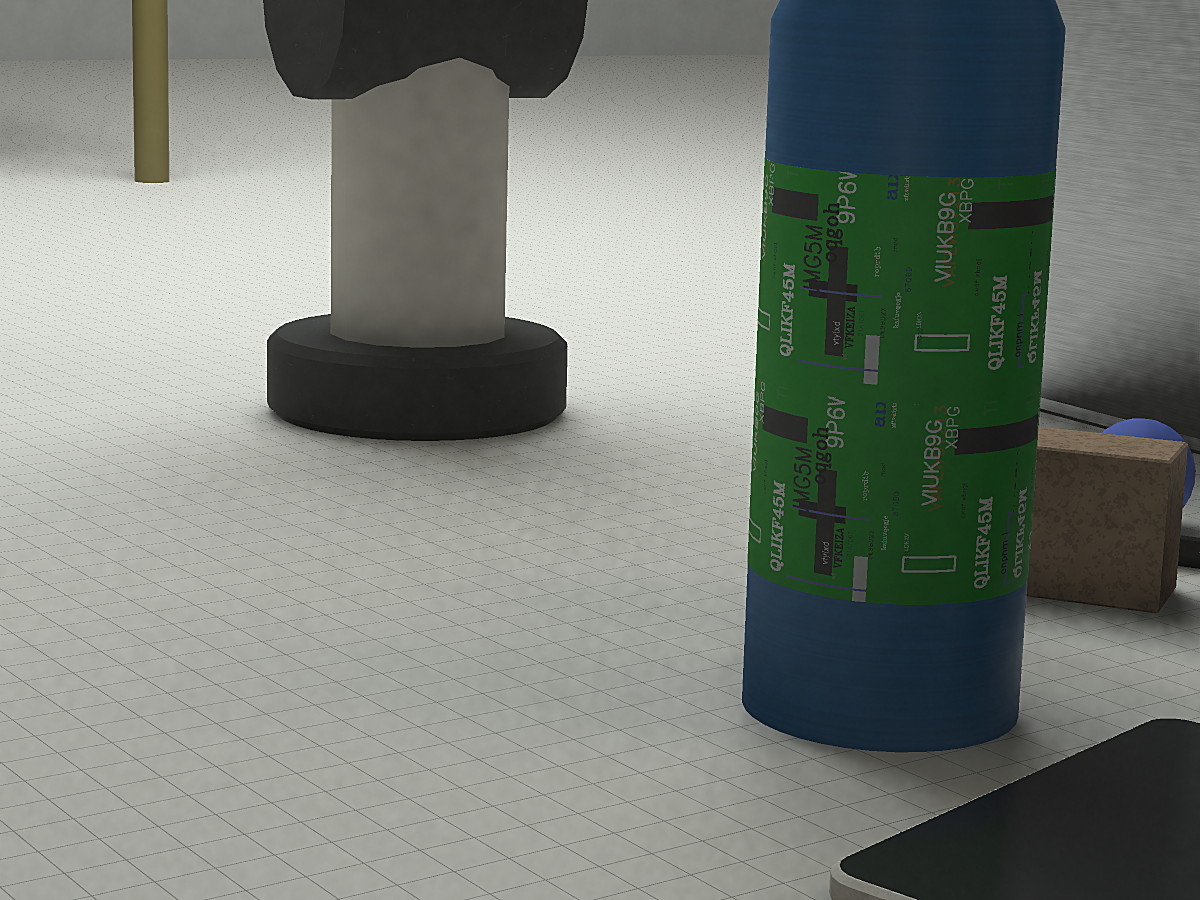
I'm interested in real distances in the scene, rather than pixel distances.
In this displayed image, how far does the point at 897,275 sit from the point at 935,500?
0.193ft

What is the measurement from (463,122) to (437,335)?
89 millimetres

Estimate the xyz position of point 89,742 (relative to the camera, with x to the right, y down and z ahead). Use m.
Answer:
(-0.131, 0.075, 0.608)

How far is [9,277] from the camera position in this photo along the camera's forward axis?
1.384 m

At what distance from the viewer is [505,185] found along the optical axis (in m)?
1.005

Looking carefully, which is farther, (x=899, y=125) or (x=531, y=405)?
(x=531, y=405)

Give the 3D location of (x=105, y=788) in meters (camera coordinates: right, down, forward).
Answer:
(-0.120, 0.082, 0.576)

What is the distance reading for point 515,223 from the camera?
5.597 feet

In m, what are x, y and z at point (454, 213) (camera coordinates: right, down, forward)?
(-0.060, -0.098, 0.982)

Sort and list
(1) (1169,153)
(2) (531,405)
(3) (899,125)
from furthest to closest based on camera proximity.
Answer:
(2) (531,405)
(1) (1169,153)
(3) (899,125)

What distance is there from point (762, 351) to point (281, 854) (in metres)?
0.186

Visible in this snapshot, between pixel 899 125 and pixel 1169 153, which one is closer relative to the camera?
pixel 899 125

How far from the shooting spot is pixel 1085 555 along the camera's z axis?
758 millimetres

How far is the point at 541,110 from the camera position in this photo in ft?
9.128

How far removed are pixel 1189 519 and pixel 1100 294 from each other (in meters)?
0.148

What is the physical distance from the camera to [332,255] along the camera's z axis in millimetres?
1008

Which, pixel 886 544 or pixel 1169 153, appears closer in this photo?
pixel 886 544

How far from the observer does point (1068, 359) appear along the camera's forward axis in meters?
1.037

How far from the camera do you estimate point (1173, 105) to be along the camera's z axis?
900mm

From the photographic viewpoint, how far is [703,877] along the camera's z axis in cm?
53.2

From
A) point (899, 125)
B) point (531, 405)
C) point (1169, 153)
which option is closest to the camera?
point (899, 125)

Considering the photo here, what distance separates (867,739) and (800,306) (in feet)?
0.375

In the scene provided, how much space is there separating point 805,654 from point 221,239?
1.021 metres
